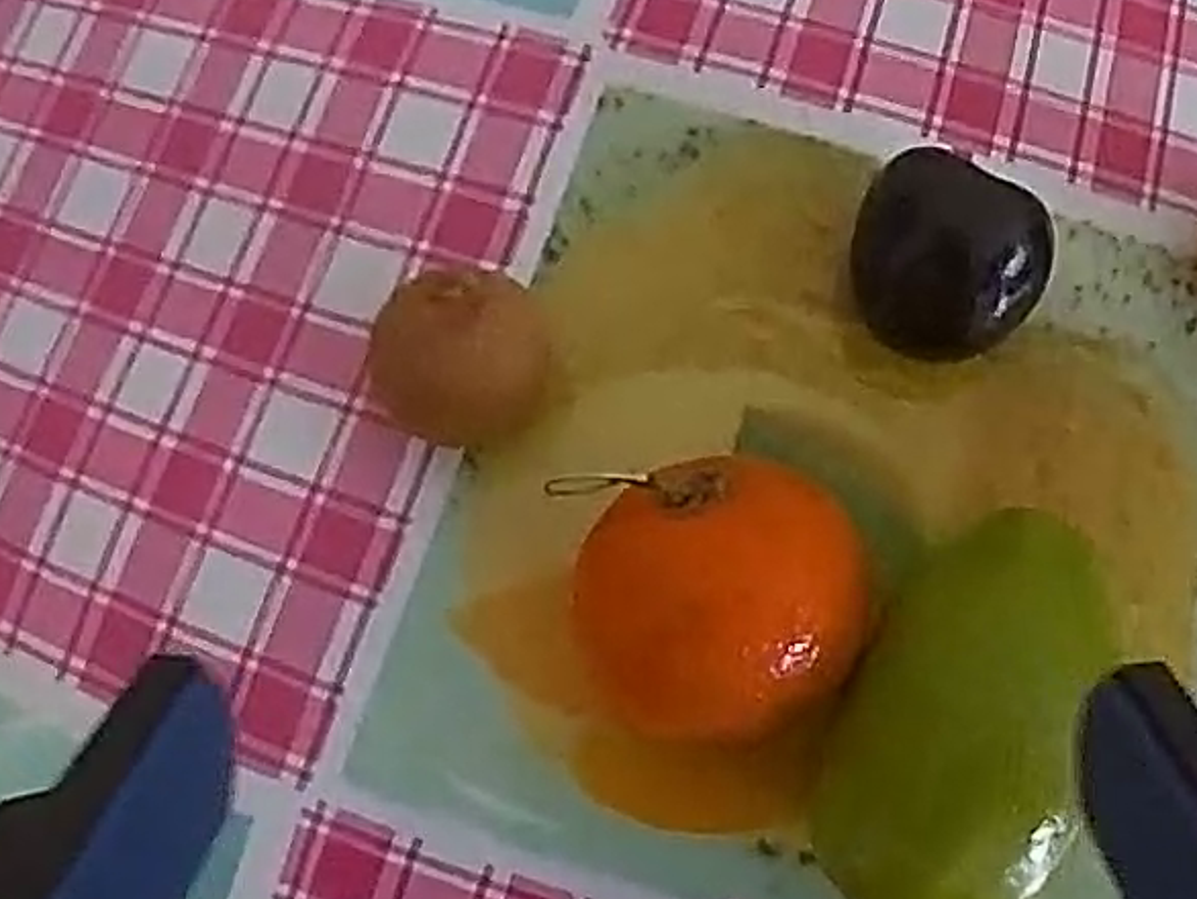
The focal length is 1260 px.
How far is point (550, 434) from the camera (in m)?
0.18
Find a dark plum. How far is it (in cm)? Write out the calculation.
Position in the image: (952, 252)
Edge pixels: (899, 353), (990, 171)
Apparent span = sqrt((990 - 899)^2 + (353 - 171)^2) = 203 px
Actual span: about 2.8 cm
Distance from the camera = focal length * actual span / apparent span = 1260 * 2.8 / 203 = 17.4 cm
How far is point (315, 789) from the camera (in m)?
0.16
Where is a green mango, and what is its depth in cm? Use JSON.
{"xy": [956, 752], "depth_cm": 13.4}
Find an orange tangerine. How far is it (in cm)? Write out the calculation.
Position in the image: (722, 595)
Edge pixels: (564, 615), (873, 589)
Apparent span = sqrt((873 - 564)^2 + (615 - 589)^2) = 310 px
Actual span: about 3.7 cm
Distance from the camera = focal length * actual span / apparent span = 1260 * 3.7 / 310 = 15.0 cm
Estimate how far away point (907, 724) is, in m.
0.14
